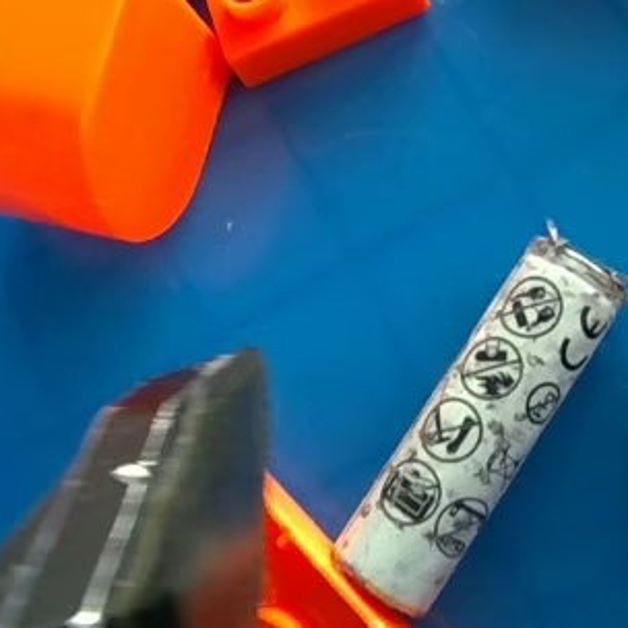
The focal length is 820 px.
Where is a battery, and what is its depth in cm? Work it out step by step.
Position in the image: (482, 426)
Edge pixels: (372, 592), (589, 257)
Size in pixels = sqrt((589 - 372)^2 + (592 - 257)^2) = 399 px
Physical size: about 4.7 cm
Distance = focal length * physical size / size in pixels = 820 * 4.7 / 399 = 9.7 cm
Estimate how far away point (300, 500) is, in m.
0.11
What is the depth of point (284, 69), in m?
0.12
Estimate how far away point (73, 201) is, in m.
0.10
